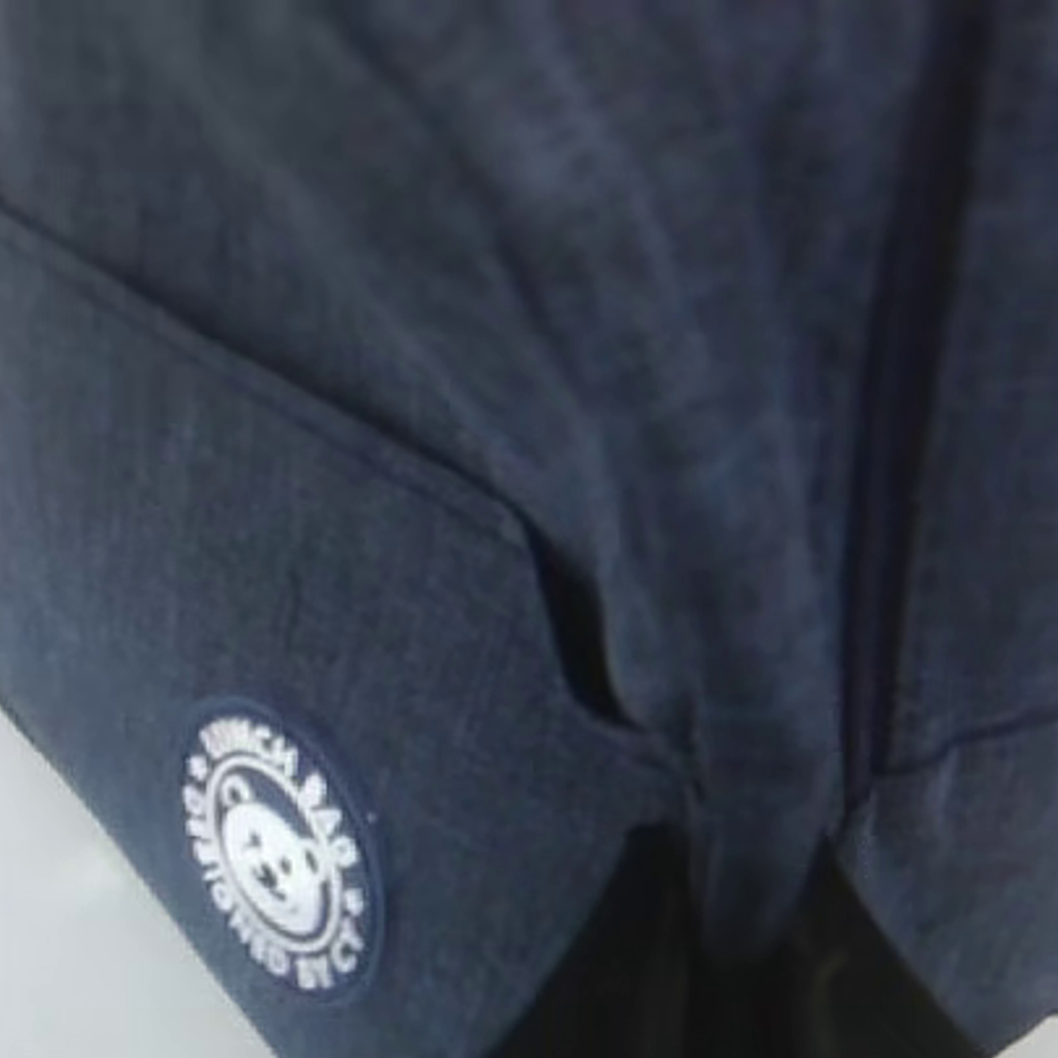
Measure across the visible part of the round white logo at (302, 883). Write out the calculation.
Real size ≈ 3.4 cm
Edges: (198, 727), (362, 973)
Size in pixels = √((362 − 198)² + (973 − 727)²) = 296 px
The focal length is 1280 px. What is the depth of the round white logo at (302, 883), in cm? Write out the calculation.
Distance = focal length × real size ÷ size in pixels = 1280 × 3.4 ÷ 296 = 14.7 cm
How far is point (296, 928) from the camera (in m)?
0.15
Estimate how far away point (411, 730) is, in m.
0.12
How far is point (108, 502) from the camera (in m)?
0.15
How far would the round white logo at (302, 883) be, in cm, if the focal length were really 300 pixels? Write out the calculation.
Distance = focal length × real size ÷ size in pixels = 300 × 3.4 ÷ 296 = 3.4 cm
